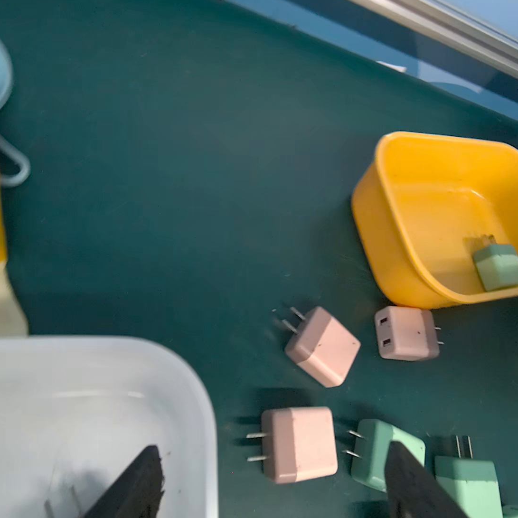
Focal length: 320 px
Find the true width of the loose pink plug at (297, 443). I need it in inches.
~1.9 in
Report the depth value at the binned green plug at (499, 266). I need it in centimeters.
~32.9 cm
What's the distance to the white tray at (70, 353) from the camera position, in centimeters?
~15.4 cm
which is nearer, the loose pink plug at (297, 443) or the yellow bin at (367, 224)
The loose pink plug
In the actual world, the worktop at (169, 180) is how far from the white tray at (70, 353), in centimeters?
~15.4 cm
